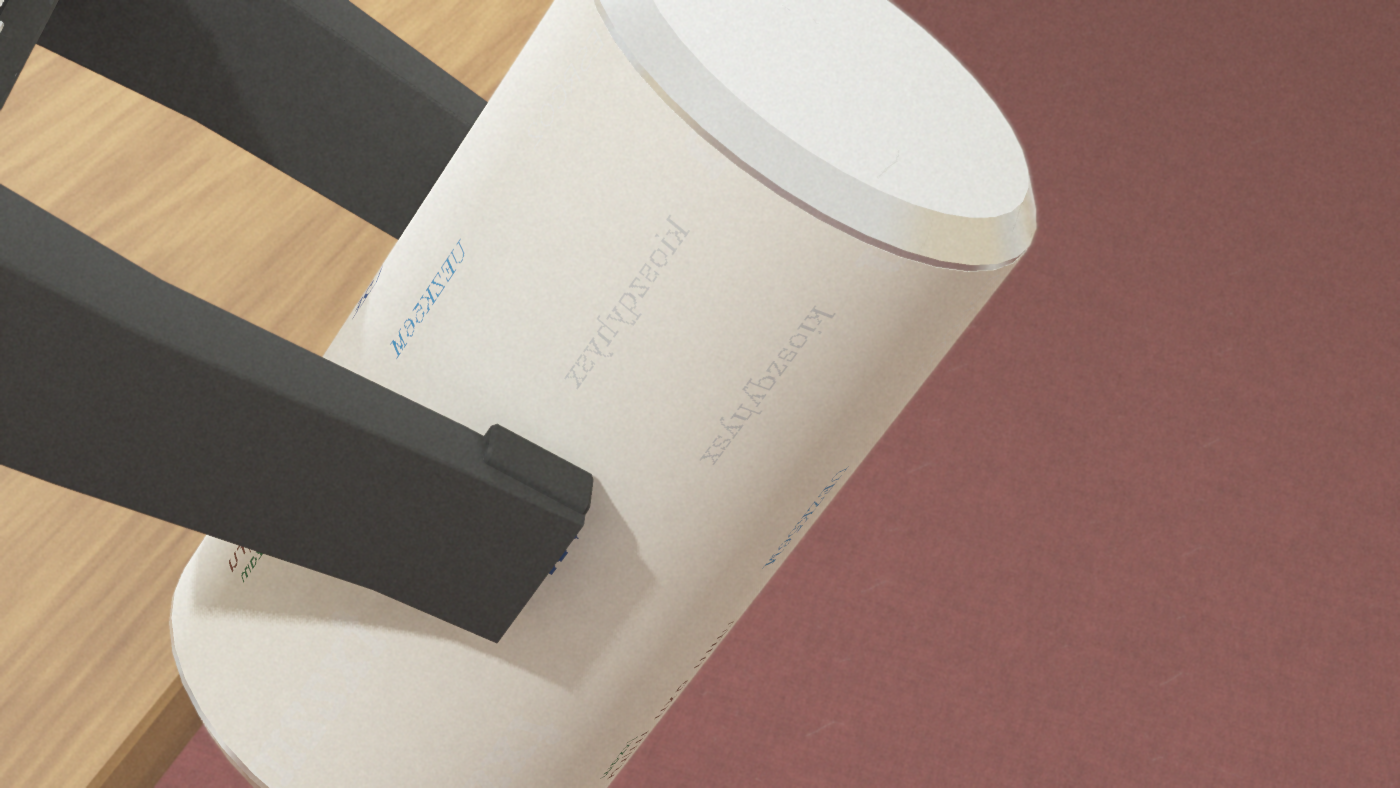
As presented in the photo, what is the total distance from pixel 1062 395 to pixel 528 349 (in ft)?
7.999

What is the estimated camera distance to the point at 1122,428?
274.5cm

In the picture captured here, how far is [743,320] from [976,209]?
0.032 meters

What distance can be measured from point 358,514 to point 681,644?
5.5 centimetres

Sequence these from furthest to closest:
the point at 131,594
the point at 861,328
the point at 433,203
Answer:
the point at 131,594 > the point at 433,203 > the point at 861,328

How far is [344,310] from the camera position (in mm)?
1005

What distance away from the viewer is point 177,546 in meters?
0.839

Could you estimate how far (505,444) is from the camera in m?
0.366

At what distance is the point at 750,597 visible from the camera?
0.402 m

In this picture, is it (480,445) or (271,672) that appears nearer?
(480,445)

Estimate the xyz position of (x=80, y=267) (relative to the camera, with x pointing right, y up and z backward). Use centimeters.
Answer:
(-7.0, 1.4, -34.3)

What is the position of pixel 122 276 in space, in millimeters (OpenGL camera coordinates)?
(-66, 13, -347)

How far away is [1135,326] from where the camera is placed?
298.1 cm

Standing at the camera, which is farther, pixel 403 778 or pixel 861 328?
pixel 403 778

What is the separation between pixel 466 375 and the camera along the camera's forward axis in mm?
375

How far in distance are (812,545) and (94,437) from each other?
2.054 metres

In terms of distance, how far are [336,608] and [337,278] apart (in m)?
0.643

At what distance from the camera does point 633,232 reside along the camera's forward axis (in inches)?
14.14

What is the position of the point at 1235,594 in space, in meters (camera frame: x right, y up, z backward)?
(0.436, -0.163, -2.489)

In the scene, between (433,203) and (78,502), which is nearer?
(433,203)

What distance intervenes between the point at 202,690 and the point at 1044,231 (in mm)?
2798

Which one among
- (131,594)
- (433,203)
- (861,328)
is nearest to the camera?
(861,328)

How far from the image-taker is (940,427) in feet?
8.710
